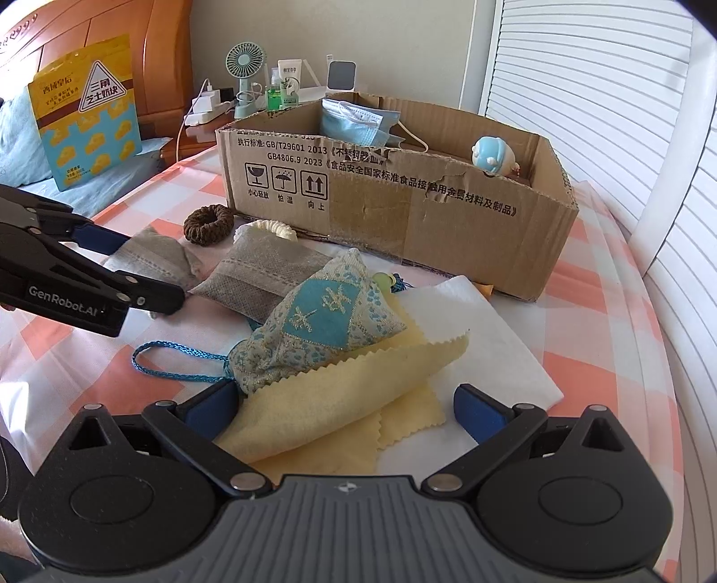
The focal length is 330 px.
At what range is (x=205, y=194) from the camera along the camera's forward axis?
0.304m

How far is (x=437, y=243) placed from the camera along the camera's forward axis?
0.205m

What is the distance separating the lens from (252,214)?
0.840 feet

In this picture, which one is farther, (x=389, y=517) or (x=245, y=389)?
(x=245, y=389)

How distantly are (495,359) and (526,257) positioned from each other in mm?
69

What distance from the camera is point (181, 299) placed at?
0.183 meters

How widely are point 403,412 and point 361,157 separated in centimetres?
14.6

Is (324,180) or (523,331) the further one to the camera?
(324,180)

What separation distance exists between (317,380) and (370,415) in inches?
1.10

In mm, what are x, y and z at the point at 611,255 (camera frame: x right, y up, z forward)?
(271, 53, 260)

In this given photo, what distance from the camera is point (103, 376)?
0.151 m

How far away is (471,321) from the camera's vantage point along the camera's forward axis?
183 millimetres

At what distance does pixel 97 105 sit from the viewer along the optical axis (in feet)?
1.546

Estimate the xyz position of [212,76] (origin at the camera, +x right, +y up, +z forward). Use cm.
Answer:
(-42.2, 72.5, 80.0)

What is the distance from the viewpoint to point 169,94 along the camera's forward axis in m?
0.656

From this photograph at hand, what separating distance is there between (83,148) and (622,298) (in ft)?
3.063

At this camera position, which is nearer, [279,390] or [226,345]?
[279,390]

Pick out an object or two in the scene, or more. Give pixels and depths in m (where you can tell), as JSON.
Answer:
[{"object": "blue patterned sachet", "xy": [318, 323], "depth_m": 0.139}, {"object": "yellow snack bag", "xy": [85, 112]}, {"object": "yellow cloth", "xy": [341, 404], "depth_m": 0.125}, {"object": "white tissue", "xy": [484, 332], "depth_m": 0.176}]
